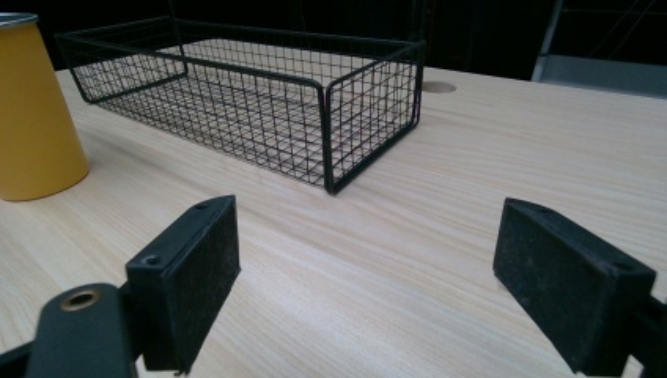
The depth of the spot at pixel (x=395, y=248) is 19.5 cm.
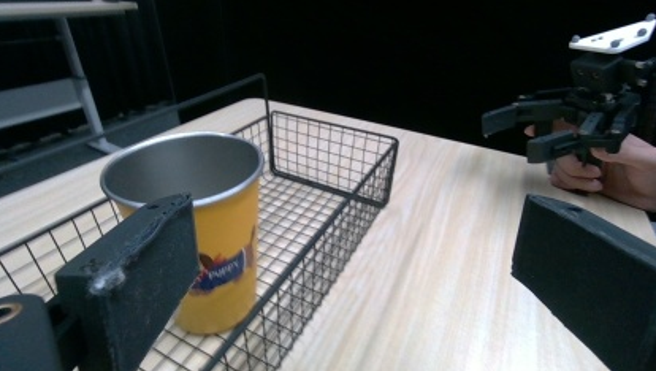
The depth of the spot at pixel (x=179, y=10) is 126.2 cm.
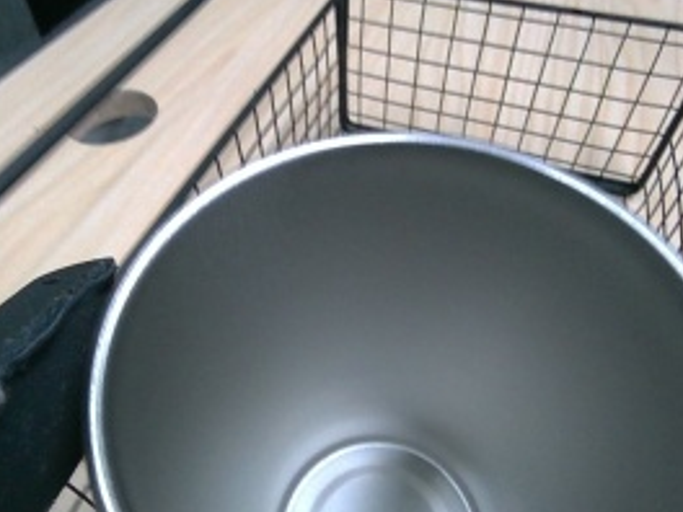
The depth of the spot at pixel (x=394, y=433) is 11.1 cm.
